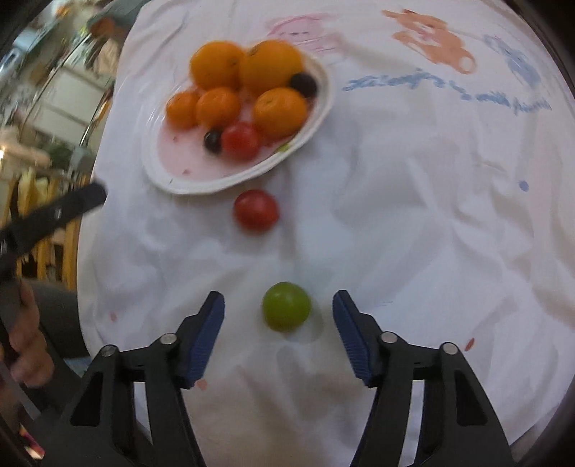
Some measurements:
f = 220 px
The surface at (303, 252) — depth? 15.1 cm
How do the surface at (431, 190) and the surface at (178, 84) compare, which is closer to the camera? the surface at (431, 190)
What's the depth of the surface at (237, 379) in this frame? 13.6 cm
I'd like the distance from the camera to the surface at (408, 95). 13.0 cm
Give me the range from the camera to the surface at (453, 186). 12.0 cm
i need the depth for the surface at (369, 155) 14.3 cm
